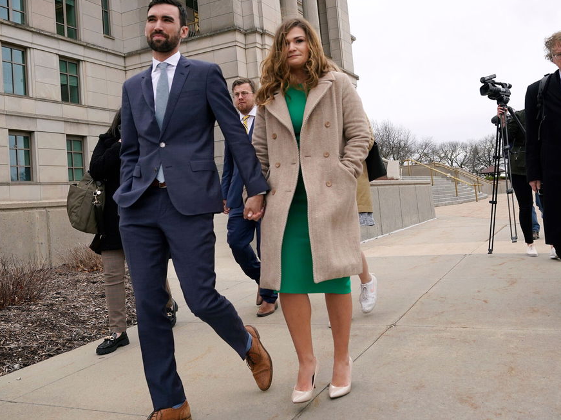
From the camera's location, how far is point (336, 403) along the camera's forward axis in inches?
112

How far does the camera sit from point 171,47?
2.93 m

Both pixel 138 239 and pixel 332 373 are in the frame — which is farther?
pixel 332 373

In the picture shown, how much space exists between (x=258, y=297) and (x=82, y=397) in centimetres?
228

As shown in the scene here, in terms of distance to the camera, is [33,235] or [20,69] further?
[20,69]

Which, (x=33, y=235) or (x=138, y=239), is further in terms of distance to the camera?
(x=33, y=235)

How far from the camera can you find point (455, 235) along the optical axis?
36.0 feet

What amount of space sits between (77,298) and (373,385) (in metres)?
4.50

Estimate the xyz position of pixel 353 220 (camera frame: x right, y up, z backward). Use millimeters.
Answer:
(395, -55, -2986)

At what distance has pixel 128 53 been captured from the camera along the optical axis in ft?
91.0

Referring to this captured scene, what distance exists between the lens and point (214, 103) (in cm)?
288

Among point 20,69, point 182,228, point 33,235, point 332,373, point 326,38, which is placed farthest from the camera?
point 326,38

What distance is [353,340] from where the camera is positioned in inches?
158

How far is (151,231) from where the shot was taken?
9.11 ft

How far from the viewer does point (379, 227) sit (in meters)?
12.2

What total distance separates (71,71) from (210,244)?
25325 mm

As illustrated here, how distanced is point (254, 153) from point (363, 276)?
2165mm

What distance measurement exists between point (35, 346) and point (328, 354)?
2.63 m

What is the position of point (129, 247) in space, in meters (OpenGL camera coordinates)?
(-0.78, -0.19, -2.77)

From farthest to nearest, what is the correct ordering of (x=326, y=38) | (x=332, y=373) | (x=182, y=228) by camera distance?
(x=326, y=38), (x=332, y=373), (x=182, y=228)

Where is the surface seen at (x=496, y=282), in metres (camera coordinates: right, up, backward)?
(2.25, -0.75, -5.80)

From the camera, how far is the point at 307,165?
115 inches

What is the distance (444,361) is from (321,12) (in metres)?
36.1
